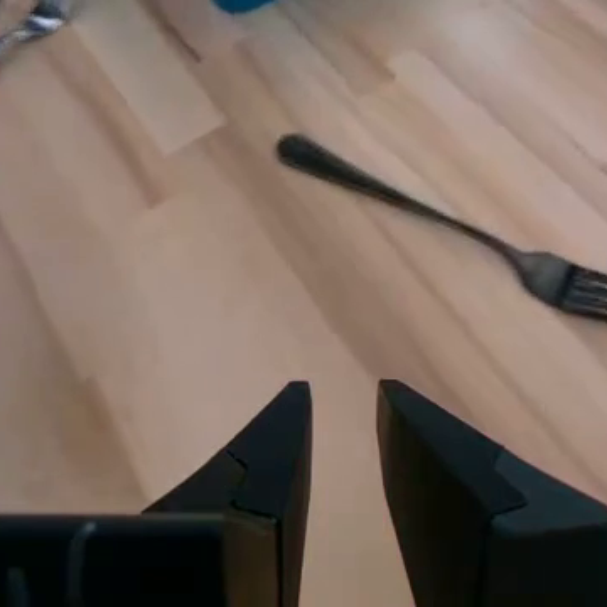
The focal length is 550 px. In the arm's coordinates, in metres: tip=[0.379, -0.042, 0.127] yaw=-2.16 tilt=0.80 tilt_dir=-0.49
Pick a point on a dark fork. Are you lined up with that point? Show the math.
Dark fork: at (589, 294)
Spot straight below the gripper: (352, 485)
Gap right in the picture ~ 0.113 m
Gap up in the picture ~ 0.084 m
Picture right, in the arm's axes = (cos(yaw), sin(yaw)) = (cos(-2.16), sin(-2.16)) = (-0.556, -0.831)
Picture up, in the arm's axes = (-sin(yaw), cos(yaw)) = (0.831, -0.556)
Move = gap right * picture right + gap up * picture up = 0.113 * (-0.556, -0.831) + 0.084 * (0.831, -0.556) = (0.007, -0.141) m
Target = tip + move = (0.379, -0.042) + (0.007, -0.141) = (0.386, -0.183) m
Length of the move = sqrt(0.007**2 + (-0.141)**2) = 0.141 m
Lined up (within 0.02 m)? 0.141 >= 0.02, so no
